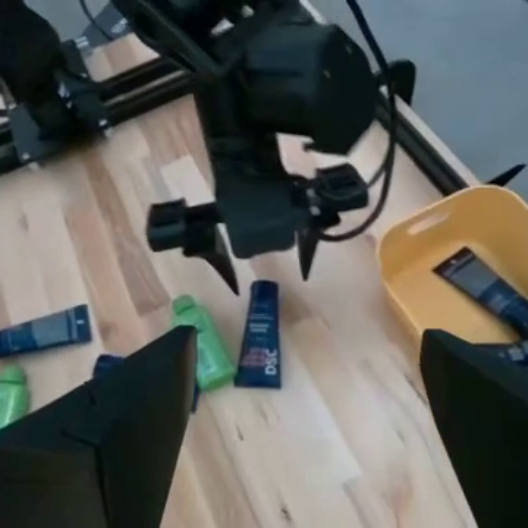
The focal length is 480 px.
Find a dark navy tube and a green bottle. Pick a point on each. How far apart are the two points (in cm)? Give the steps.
Dark navy tube: at (258, 365), depth ~ 45.3 cm
Green bottle: at (216, 371), depth ~ 44.0 cm
Gap in the image plane ~ 3.9 cm
Depth gap = 45.3 - 44.0 = 1.3 cm
Total distance = sqrt(gap in the image plane**2 + depth gap**2) = sqrt(3.9**2 + 1.3**2) = 4.1 cm
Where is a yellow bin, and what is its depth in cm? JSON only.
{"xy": [484, 219], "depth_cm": 46.2}
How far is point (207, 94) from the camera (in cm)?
33.3
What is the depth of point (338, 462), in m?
0.415
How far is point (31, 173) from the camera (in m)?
0.632
